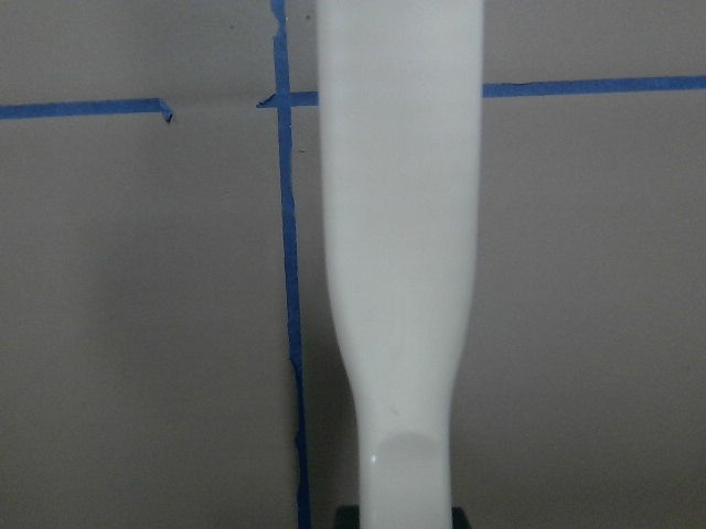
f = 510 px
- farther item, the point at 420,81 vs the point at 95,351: the point at 95,351
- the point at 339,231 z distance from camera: 14 centimeters
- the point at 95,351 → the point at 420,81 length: 35 centimeters
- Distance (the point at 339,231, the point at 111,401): 33 centimeters
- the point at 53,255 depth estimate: 38 centimeters
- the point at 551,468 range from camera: 41 centimeters
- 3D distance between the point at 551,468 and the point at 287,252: 27 centimeters
